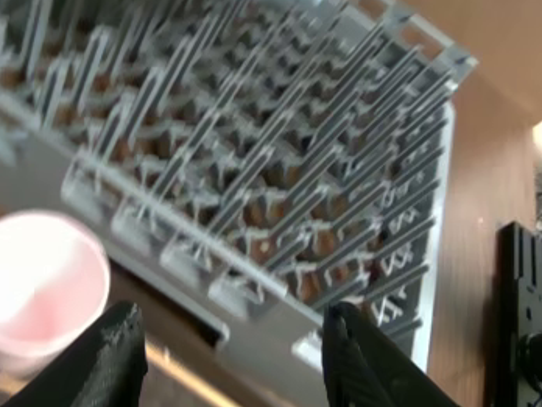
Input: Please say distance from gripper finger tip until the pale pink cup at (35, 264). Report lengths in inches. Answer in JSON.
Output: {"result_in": 9.9}
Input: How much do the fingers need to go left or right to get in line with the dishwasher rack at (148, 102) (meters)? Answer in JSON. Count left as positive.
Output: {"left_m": 0.080}
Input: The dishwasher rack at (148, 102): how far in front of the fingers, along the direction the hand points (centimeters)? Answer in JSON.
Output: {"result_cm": 35.8}
